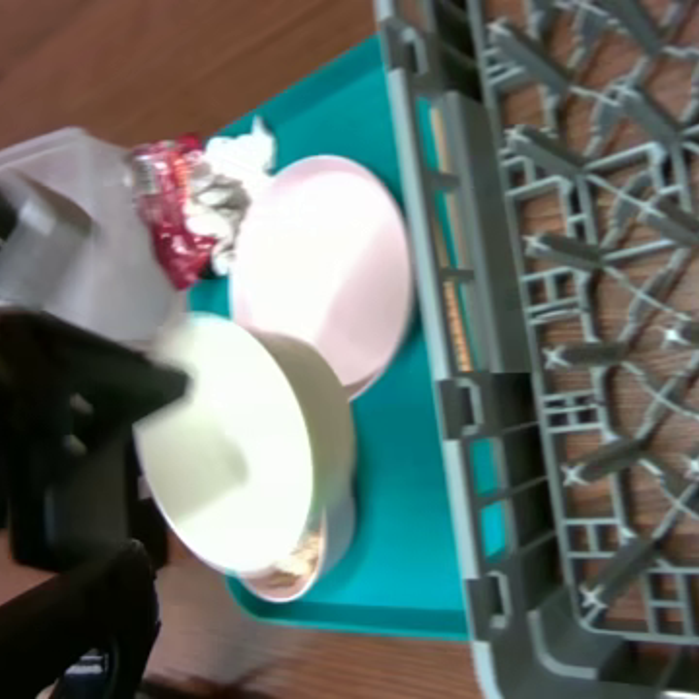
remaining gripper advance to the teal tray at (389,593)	26.5 cm
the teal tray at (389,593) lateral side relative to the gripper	Left
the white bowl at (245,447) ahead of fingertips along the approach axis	20.2 cm
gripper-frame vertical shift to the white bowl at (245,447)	Down: 11.2 cm
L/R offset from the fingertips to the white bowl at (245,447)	Left: 10.0 cm
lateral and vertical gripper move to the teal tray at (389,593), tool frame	Left: 3.6 cm; down: 27.7 cm
